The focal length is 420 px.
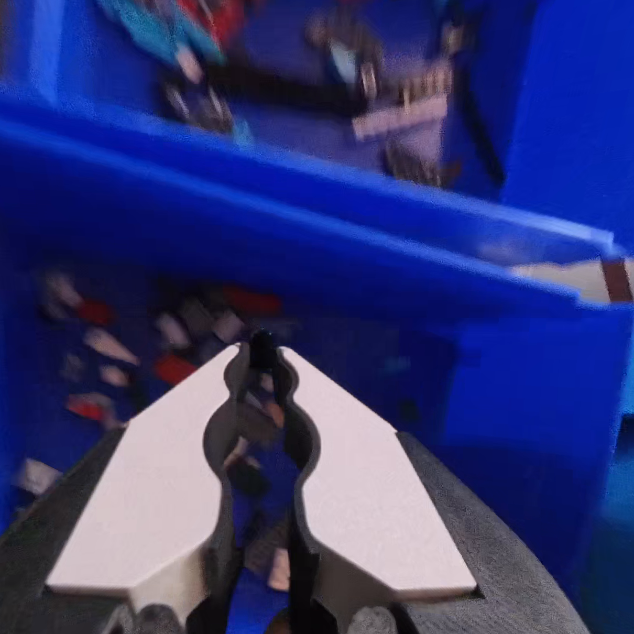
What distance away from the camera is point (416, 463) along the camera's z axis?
3.44 inches

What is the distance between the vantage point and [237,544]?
23.9cm

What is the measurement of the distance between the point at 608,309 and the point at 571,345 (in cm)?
2.4

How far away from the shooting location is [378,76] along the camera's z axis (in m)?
0.29

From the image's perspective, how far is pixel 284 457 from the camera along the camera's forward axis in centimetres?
25.5

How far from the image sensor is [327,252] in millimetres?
187

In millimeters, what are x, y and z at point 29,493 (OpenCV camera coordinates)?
(-159, 97, 201)

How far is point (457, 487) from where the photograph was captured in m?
0.08

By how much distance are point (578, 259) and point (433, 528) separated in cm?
20.2

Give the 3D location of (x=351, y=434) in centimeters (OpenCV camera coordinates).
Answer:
(0.7, 2.8, 9.4)

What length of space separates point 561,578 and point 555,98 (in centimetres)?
27.0

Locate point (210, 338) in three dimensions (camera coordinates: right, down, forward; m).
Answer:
(-0.064, 0.015, 0.244)

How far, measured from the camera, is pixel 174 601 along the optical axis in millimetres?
58

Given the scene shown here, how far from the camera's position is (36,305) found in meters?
0.21

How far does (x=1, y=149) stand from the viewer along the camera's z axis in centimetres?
13.7
